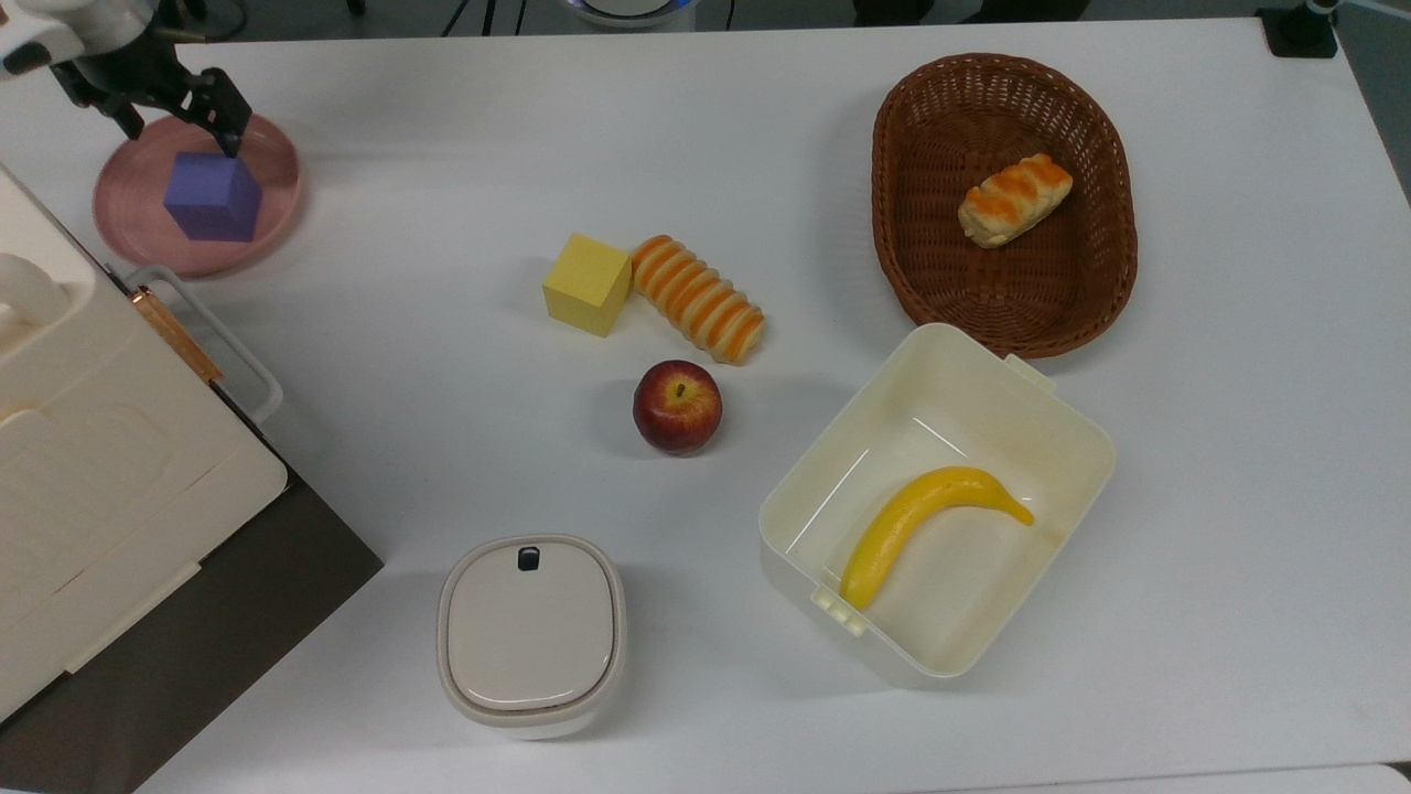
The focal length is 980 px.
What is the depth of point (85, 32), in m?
0.71
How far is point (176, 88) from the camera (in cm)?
81.4
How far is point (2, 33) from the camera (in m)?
0.70
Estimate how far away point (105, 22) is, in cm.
71.5
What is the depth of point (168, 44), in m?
0.79
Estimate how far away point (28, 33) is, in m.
0.70
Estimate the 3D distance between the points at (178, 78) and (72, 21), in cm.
11.1
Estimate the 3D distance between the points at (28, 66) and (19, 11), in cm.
3.9
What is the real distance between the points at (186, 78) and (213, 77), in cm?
2.3
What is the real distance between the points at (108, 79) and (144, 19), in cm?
6.4
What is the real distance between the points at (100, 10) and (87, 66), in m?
0.07
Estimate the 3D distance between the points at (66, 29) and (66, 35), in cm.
0.5
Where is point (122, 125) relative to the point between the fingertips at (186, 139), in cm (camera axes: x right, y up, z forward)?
-4.3, 0.6, -2.8
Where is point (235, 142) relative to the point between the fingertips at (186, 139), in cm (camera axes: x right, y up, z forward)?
5.4, -0.8, -1.9
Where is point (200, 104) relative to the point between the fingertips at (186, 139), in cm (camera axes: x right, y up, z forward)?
4.4, 1.4, -6.1
